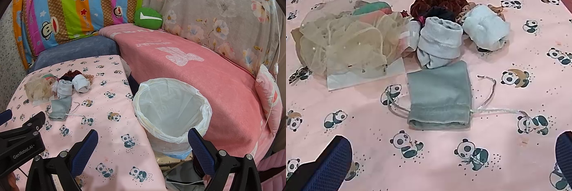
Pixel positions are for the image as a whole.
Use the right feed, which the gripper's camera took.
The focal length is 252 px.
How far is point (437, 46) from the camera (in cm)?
30.6
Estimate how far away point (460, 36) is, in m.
0.32
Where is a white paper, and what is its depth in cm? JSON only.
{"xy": [365, 78], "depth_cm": 33.1}
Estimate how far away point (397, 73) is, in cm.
33.2
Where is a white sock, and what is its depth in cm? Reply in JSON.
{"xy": [486, 31], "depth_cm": 31.0}
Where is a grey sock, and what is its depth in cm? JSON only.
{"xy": [439, 44], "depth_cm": 30.3}
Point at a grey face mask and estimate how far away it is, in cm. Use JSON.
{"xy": [441, 97], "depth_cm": 28.3}
